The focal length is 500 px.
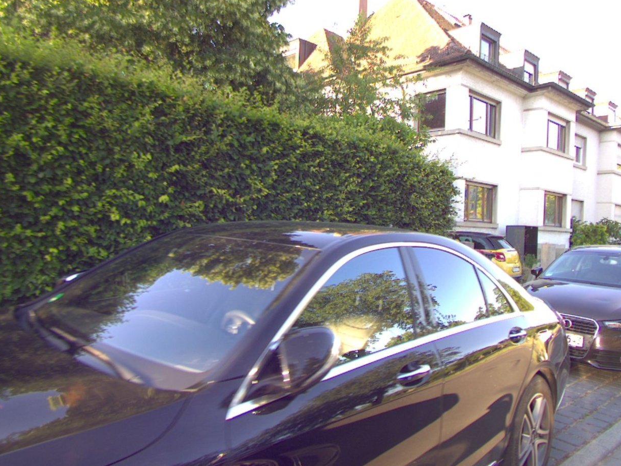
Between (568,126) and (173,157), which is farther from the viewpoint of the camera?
(568,126)

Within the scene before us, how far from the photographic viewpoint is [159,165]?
19.4 feet

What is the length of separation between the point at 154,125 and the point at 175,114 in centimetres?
31

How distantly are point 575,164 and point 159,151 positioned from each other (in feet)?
70.5

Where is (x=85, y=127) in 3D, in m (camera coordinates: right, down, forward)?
(-2.32, -1.04, 5.01)

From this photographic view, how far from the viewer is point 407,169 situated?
9.37 metres

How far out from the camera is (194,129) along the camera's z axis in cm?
604

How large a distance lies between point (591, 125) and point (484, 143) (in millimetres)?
10816

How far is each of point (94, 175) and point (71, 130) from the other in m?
0.52

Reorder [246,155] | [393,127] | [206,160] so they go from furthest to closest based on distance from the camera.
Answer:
1. [393,127]
2. [246,155]
3. [206,160]

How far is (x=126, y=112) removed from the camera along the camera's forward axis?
5.32m

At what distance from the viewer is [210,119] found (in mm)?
6251

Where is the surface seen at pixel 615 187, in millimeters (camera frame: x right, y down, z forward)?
(15226, -2186, 26848)

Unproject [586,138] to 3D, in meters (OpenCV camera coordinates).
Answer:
(13.44, -4.44, 26.05)

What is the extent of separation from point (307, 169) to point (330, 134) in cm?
65

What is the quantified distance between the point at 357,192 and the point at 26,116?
5149 mm

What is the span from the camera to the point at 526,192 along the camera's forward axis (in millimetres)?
20702

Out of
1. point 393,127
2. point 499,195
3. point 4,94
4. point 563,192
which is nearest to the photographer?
point 4,94

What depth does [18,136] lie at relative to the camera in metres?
4.57

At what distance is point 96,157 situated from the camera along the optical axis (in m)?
5.15

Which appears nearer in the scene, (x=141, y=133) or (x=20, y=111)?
(x=20, y=111)

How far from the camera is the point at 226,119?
6.48m

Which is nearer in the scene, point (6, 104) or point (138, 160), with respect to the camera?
point (6, 104)
